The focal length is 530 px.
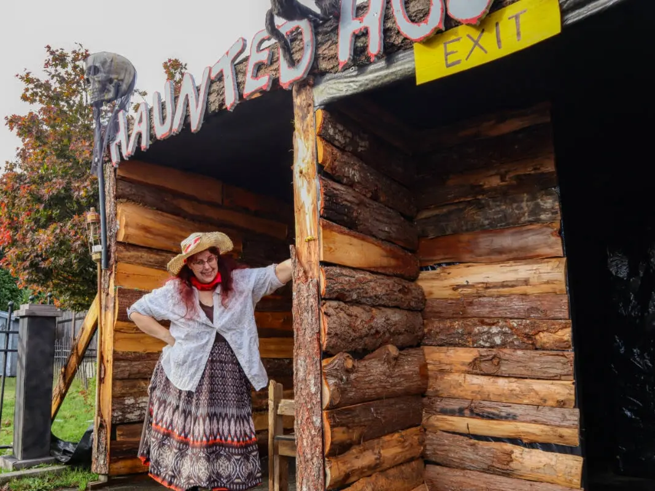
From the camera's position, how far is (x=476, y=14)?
8.54 ft

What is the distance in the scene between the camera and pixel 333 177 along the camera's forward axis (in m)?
3.34

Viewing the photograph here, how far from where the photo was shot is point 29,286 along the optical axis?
425 inches

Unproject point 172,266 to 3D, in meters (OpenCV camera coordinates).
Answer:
(-1.10, 0.15, 3.80)

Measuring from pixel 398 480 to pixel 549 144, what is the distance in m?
2.49

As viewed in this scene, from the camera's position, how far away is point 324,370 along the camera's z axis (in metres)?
3.00

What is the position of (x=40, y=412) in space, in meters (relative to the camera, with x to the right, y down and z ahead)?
(-2.81, 1.64, 5.28)

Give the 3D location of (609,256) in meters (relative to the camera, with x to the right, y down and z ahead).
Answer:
(2.50, 0.09, 4.60)

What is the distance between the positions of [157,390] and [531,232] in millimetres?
2848

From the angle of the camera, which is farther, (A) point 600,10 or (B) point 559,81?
(B) point 559,81

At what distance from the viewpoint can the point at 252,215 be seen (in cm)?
594

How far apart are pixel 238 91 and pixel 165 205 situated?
1840 millimetres

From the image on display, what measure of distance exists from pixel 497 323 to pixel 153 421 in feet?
8.27

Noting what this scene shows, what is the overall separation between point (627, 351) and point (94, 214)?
4948 millimetres

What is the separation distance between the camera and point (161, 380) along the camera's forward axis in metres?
3.82

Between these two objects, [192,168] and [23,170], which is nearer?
[192,168]

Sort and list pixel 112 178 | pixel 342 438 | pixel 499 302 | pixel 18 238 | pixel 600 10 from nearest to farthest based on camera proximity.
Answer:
pixel 600 10, pixel 342 438, pixel 499 302, pixel 112 178, pixel 18 238

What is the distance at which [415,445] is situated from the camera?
3686mm

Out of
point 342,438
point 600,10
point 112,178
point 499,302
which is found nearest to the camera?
point 600,10

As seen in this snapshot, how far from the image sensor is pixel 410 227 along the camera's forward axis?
4103 mm

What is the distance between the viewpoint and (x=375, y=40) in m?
3.00

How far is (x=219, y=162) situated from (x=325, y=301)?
2.56 meters

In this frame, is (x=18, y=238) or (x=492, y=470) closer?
(x=492, y=470)
